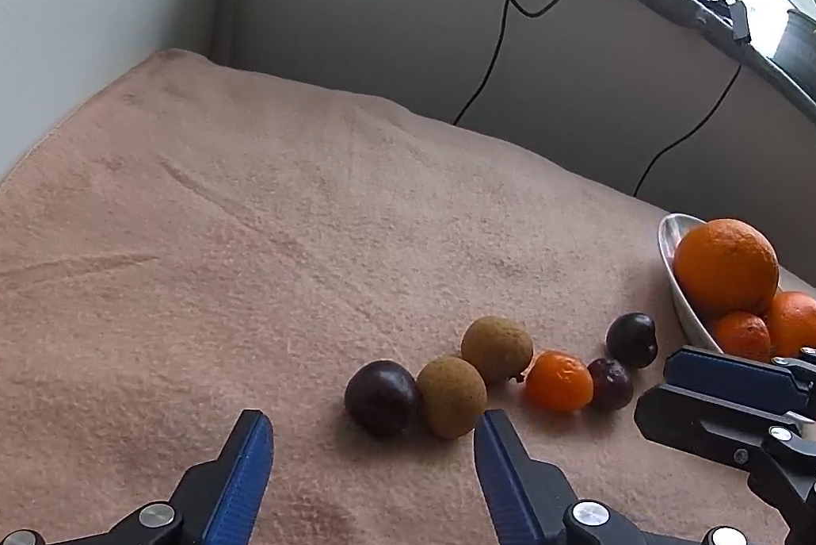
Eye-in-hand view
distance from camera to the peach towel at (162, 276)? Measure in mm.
about 175 mm
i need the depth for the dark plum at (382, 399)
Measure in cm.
about 14.9 cm
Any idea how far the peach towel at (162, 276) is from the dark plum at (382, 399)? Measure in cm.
about 9.6 cm
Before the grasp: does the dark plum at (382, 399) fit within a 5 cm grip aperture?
yes
